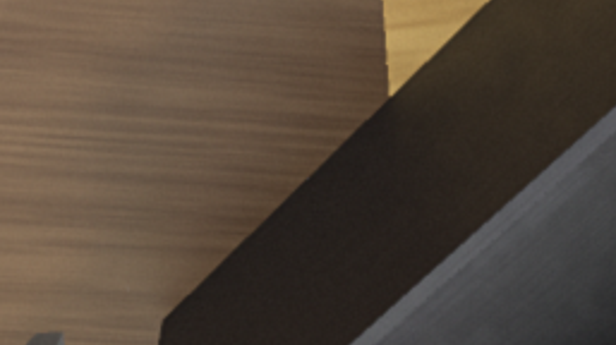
camera to pixel x=463, y=39 distance pls
(in centimetres) A rough figure will do.
23 centimeters
For this image, determine the depth of pixel x=104, y=303. (in centimetres) A rough figure will do.
27 centimeters
how far is it pixel x=401, y=224 to pixel x=463, y=39
(in centimetres) A rough figure will do.
6 centimeters
Estimate the camera's range to pixel x=341, y=94. (in centimetres) A rough figure will do.
24 centimeters
Pixel x=401, y=224 is less than 10 centimeters from camera, true?
no
